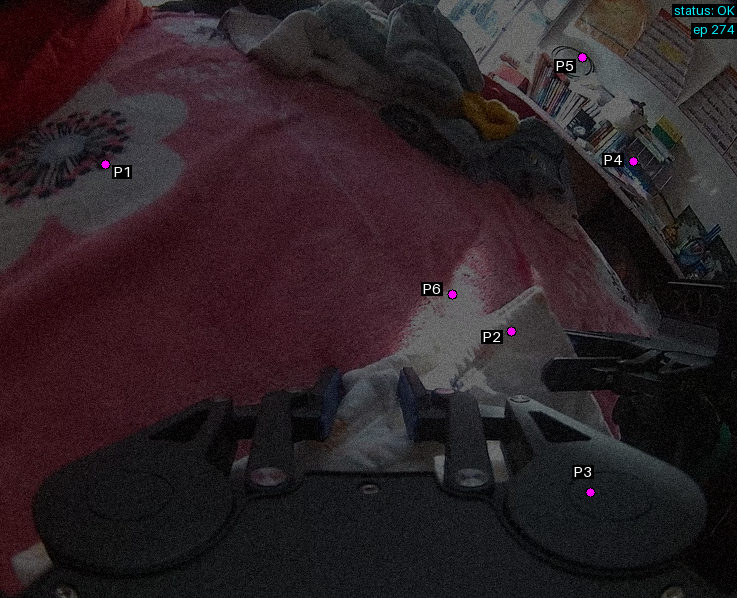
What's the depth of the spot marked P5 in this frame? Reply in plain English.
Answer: Approximately 119.7 cm.
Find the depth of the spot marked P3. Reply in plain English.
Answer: Looks like 4.8 cm.
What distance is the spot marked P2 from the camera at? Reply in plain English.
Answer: The camera is 20.0 cm from the spot marked P2.
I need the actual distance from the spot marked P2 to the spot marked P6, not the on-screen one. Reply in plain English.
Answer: Somewhere around 5.5 cm.
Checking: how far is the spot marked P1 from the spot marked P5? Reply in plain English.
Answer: 202.0 cm or so.
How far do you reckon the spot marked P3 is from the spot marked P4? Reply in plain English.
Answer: About 172.1 cm apart.
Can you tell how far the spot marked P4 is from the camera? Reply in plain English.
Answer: The depth is 113.2 cm.
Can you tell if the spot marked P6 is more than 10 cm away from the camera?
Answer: yes
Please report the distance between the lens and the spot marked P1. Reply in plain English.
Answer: It's 16.3 cm away.
